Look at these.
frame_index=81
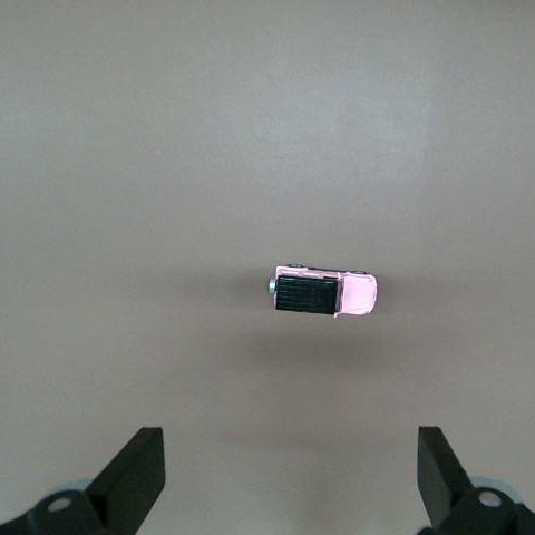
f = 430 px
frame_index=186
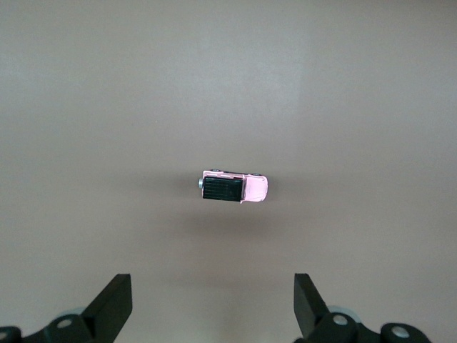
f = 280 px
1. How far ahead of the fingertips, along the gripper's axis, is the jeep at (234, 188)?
29.9 cm
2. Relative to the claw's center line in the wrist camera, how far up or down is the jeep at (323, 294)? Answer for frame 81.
1.2 cm up
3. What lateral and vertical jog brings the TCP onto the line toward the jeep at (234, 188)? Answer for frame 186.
1.6 cm to the right; 1.3 cm up
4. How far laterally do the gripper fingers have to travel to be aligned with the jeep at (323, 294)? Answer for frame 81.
1.5 cm to the right
